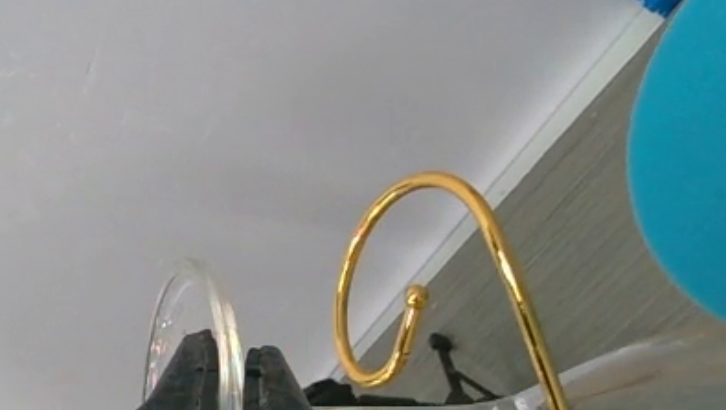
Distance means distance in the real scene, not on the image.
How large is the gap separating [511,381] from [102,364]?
333 millimetres

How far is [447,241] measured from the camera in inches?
26.40

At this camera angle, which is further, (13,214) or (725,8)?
(13,214)

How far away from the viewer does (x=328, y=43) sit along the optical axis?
511mm

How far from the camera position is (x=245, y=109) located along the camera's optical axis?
0.522 meters

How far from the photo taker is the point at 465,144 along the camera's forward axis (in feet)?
2.024

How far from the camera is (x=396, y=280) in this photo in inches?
27.48

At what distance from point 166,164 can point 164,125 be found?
33mm

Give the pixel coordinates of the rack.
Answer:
(502,269)

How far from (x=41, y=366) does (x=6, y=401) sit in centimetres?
5.5

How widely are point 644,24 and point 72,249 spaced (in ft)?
1.385

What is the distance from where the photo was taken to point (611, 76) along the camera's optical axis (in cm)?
58.4

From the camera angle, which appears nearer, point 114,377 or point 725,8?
point 725,8

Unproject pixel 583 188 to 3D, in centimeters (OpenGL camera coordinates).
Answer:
(14.8, 1.0, -57.5)

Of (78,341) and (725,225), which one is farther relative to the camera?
(78,341)

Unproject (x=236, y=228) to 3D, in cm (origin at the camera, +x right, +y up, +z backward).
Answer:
(-9.7, -1.8, -59.3)

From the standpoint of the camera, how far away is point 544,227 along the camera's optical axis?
0.594 m

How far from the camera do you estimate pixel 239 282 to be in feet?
2.085
